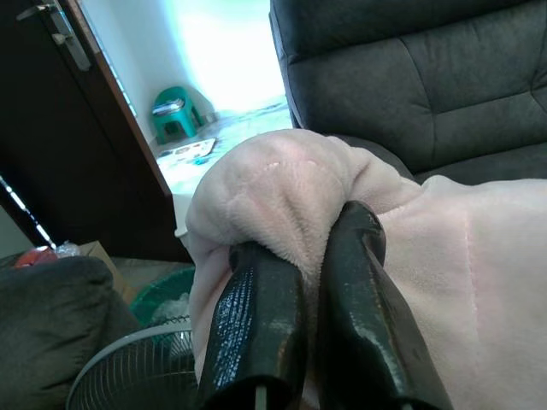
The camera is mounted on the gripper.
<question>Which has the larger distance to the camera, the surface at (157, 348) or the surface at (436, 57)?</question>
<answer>The surface at (436, 57).</answer>
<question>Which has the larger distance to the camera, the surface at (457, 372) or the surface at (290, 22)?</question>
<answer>The surface at (290, 22).</answer>
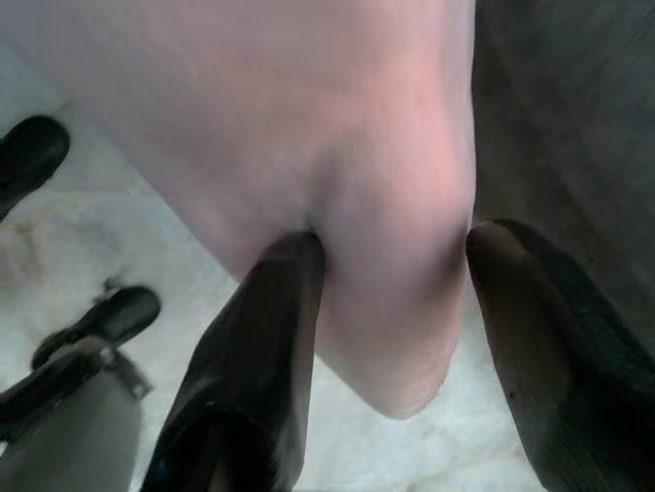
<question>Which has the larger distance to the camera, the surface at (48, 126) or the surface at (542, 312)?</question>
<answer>The surface at (48, 126).</answer>
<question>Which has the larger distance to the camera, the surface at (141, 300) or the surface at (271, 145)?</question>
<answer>The surface at (141, 300).</answer>
